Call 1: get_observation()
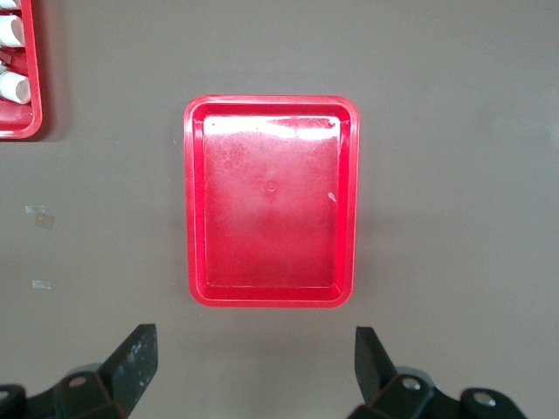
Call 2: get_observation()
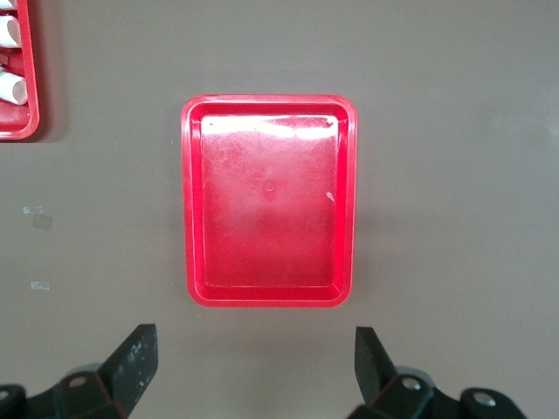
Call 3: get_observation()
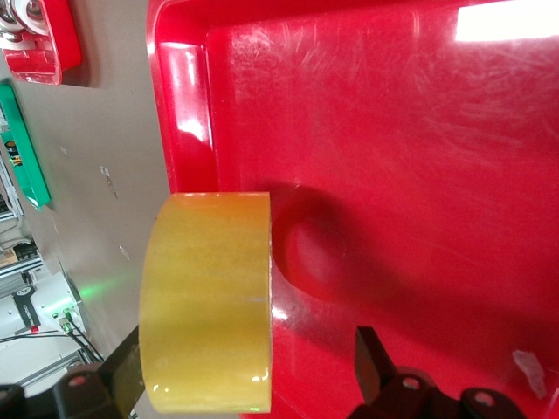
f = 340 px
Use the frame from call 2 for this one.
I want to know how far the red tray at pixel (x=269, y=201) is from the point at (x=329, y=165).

0.112 metres

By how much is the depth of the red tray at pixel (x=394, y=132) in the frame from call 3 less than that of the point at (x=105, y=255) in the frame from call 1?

0.428 metres

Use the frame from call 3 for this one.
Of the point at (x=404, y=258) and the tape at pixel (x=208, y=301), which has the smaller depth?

the tape at pixel (x=208, y=301)

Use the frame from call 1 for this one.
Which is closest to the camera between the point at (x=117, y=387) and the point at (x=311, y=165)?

the point at (x=117, y=387)

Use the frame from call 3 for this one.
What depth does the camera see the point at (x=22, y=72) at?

0.528 metres

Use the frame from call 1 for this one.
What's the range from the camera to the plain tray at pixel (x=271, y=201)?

0.552 metres

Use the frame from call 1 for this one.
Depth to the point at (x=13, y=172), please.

0.551 metres

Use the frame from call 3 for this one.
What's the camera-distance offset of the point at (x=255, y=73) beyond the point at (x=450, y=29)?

0.077 metres

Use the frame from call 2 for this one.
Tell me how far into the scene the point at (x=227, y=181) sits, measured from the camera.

0.547 metres

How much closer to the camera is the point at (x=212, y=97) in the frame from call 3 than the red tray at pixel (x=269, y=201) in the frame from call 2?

0.322 metres

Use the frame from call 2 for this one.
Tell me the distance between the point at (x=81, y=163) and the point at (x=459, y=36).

0.629 metres

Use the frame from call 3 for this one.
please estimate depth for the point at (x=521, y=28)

0.102 metres

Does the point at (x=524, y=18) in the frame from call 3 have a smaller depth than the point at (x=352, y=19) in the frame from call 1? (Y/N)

Y

